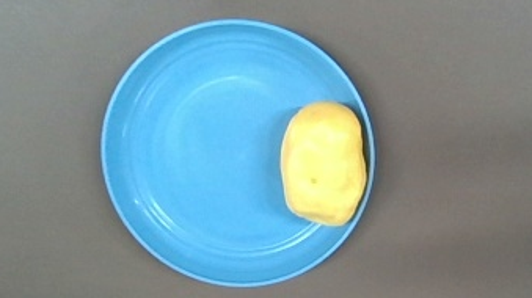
<question>What does the plate located at 200,112 measure across?
[A] 20.0 centimeters [B] 9.6 centimeters</question>
<answer>[A] 20.0 centimeters</answer>
